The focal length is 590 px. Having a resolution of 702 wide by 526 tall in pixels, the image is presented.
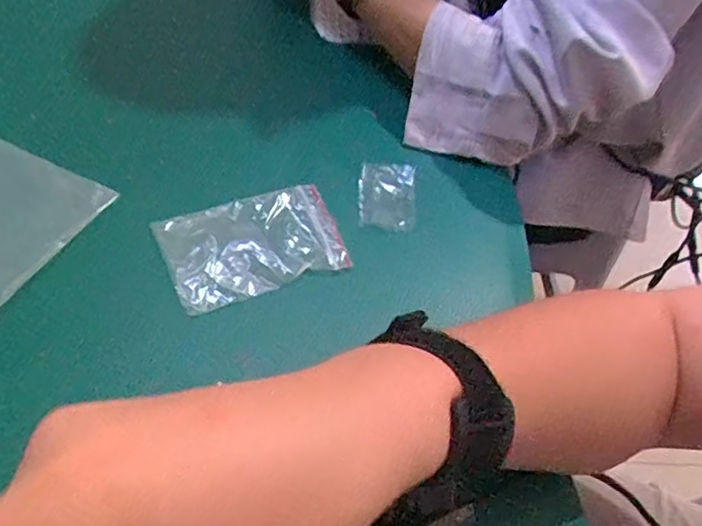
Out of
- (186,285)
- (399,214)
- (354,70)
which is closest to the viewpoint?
(186,285)

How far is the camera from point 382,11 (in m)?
0.510

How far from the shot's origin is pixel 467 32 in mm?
455

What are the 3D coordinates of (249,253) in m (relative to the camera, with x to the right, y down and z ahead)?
(-0.067, -0.007, 0.389)

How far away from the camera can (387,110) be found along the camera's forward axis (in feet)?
1.615

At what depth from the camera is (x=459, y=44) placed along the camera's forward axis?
1.494 feet

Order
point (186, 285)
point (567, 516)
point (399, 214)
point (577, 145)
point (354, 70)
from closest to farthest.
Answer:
1. point (567, 516)
2. point (186, 285)
3. point (399, 214)
4. point (354, 70)
5. point (577, 145)

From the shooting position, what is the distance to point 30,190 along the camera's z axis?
401 millimetres

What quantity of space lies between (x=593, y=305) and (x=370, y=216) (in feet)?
0.541

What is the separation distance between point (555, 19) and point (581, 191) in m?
0.307

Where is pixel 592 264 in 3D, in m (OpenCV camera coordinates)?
(0.335, 0.002, 0.818)

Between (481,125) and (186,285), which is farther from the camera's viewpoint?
(481,125)

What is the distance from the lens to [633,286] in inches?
33.31

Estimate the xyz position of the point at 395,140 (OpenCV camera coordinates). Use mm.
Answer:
(36, -100, 484)

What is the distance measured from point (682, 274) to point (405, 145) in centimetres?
50.2

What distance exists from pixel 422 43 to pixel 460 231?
0.509ft

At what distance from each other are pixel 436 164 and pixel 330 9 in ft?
0.654

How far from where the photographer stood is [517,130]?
0.447 meters

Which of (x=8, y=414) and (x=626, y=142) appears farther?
(x=626, y=142)

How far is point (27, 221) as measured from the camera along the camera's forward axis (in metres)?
0.385

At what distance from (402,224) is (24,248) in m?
0.248

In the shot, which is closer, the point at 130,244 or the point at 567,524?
the point at 567,524

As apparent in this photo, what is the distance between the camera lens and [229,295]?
0.370 meters
